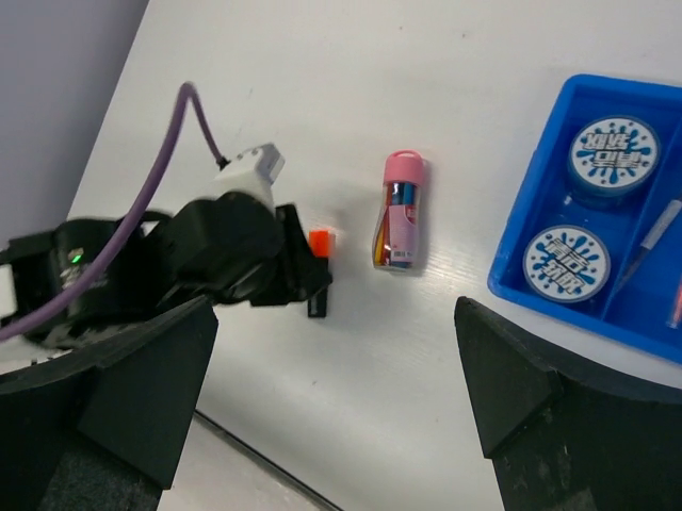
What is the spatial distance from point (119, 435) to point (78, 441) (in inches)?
0.55

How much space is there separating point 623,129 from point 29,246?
441 mm

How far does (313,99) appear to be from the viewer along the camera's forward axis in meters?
0.552

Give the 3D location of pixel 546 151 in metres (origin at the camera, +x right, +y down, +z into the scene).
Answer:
(0.163, -0.084, 0.346)

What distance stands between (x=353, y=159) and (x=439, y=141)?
106 mm

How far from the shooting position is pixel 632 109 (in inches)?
13.43

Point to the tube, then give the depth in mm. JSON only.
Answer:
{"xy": [400, 213], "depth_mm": 435}

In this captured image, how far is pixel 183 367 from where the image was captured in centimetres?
12.1

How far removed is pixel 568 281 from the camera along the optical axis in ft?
1.090

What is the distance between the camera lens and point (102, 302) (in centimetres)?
26.3

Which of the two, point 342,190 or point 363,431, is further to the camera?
point 342,190

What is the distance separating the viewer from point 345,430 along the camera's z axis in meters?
0.466

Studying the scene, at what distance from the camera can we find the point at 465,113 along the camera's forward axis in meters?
0.467

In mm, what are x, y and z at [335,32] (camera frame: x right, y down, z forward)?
(-20, -294, 556)

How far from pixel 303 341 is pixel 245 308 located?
0.095 m

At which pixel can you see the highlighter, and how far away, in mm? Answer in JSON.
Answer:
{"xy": [318, 243], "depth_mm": 492}

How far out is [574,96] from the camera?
347 millimetres

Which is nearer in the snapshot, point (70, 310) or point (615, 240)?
point (70, 310)

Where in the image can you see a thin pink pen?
(678, 306)

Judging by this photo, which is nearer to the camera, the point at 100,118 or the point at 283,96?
the point at 283,96
